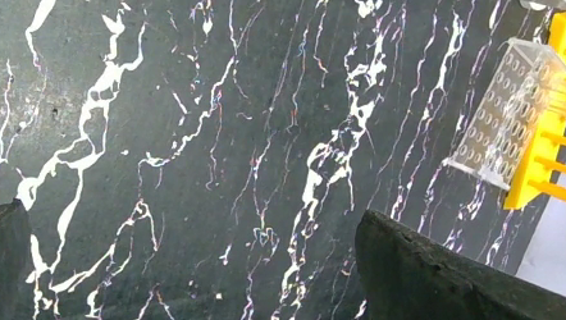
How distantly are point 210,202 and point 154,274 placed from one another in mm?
57

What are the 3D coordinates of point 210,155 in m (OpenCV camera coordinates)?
(-0.045, -0.003, 0.337)

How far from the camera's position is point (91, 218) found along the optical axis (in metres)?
0.292

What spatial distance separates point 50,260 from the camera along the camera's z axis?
284mm

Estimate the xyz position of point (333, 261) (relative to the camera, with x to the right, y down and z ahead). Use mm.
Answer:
(41, 87, 489)

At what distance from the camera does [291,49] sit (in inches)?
13.81

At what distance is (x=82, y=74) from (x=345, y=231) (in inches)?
11.32

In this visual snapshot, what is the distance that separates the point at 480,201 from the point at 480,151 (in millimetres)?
90

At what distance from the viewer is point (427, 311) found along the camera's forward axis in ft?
0.352

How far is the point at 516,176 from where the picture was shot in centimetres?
68.9

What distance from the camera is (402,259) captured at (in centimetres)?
11.9

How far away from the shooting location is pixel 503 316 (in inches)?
3.27

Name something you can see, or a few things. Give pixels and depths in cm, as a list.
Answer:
- grey holed rack (515, 113): 58.1 cm

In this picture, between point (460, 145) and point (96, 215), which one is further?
point (460, 145)

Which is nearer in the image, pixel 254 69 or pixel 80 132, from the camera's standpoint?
pixel 80 132

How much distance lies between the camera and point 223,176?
1.156ft

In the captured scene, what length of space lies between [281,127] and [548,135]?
423 mm

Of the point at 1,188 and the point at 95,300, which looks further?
the point at 95,300
